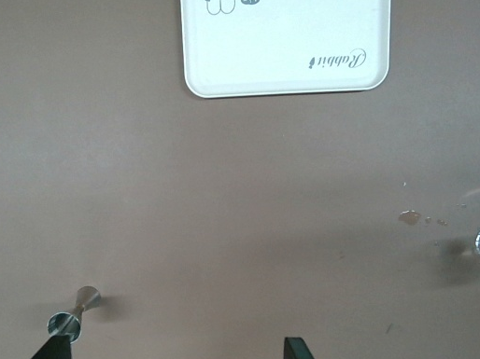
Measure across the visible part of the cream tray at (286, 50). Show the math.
Physical size ≈ 31.2 cm
Opposite edges: (182, 46), (388, 46)
Apparent size = 388 − 182 = 206 px
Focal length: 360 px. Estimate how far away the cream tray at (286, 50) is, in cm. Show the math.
Depth = focal length × physical size ÷ apparent size = 360 × 31.2 ÷ 206 = 54.5 cm
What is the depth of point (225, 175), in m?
0.577
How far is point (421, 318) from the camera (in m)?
0.617
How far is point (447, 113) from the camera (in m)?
0.562
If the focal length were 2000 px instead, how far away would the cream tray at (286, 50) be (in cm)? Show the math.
Depth = focal length × physical size ÷ apparent size = 2000 × 31.2 ÷ 206 = 302.9 cm
